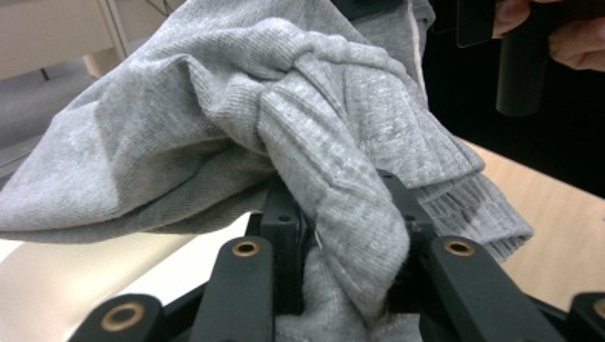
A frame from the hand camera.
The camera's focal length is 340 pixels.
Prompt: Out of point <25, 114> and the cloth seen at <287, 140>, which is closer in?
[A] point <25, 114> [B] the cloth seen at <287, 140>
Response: [B]

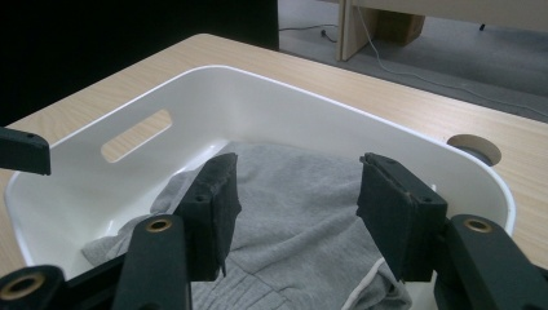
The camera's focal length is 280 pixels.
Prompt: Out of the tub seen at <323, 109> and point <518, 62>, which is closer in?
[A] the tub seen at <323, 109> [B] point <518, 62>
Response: [A]

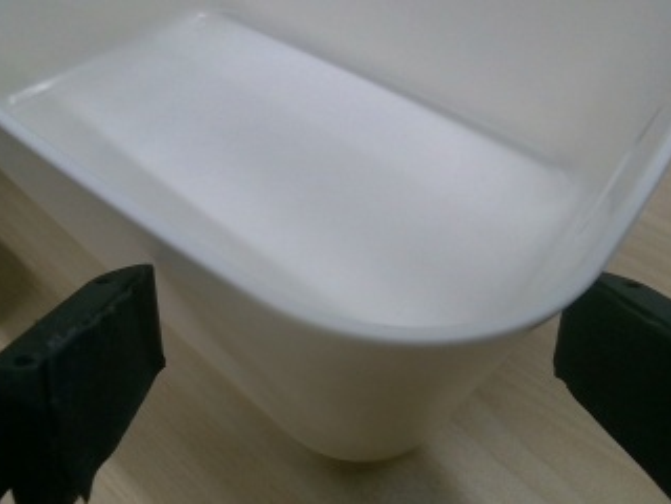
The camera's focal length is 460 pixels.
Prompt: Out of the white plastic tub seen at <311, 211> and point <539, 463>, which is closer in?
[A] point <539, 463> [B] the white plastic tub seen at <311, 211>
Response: [A]

